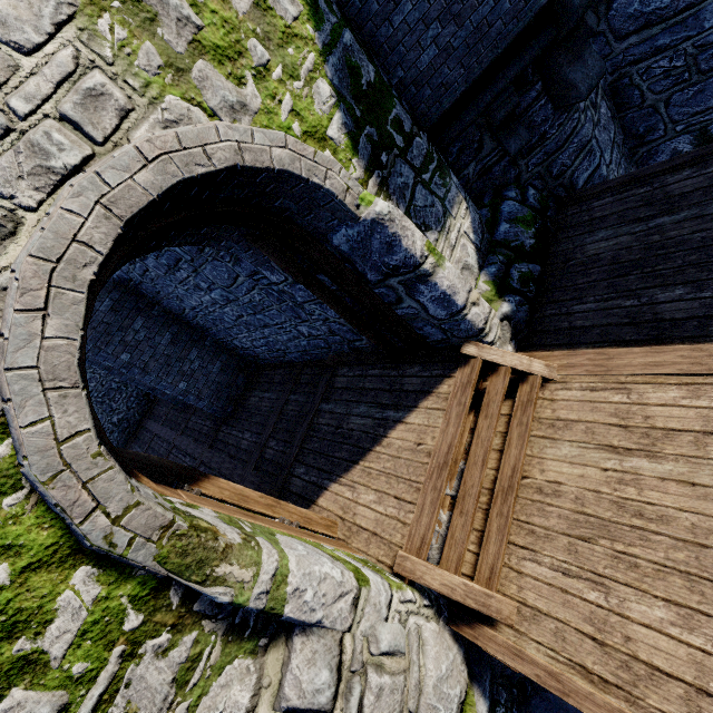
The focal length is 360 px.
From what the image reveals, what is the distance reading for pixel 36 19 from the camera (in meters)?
1.97

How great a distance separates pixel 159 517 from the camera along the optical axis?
2.16 m

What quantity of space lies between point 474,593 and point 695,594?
1.63 meters

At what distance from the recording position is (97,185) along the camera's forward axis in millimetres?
2010

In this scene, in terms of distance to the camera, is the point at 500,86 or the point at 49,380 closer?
the point at 49,380

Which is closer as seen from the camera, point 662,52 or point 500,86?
point 500,86

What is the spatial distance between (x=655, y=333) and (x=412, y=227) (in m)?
2.72

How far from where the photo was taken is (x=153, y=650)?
7.23ft

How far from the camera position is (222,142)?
2.48 metres

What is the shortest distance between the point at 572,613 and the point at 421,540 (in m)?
1.34

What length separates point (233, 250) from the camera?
4.55m

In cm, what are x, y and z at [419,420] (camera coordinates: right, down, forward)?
(80, 81, 452)

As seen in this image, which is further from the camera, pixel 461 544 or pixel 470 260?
pixel 470 260

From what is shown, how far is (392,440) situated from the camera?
15.3 ft

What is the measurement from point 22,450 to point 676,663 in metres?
4.30

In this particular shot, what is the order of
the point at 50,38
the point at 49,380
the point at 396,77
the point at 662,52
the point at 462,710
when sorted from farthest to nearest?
1. the point at 662,52
2. the point at 396,77
3. the point at 462,710
4. the point at 50,38
5. the point at 49,380

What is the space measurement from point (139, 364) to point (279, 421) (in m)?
3.96

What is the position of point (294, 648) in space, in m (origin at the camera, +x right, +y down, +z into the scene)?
(-0.46, 2.17, 2.64)

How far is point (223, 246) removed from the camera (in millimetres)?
4449

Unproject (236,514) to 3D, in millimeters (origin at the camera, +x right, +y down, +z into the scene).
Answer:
(-1083, 1426, 3225)

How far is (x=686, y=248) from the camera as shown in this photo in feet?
12.8

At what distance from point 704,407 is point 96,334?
34.7 ft

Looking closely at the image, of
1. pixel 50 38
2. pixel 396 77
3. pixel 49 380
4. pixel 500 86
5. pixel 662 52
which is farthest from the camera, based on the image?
pixel 662 52
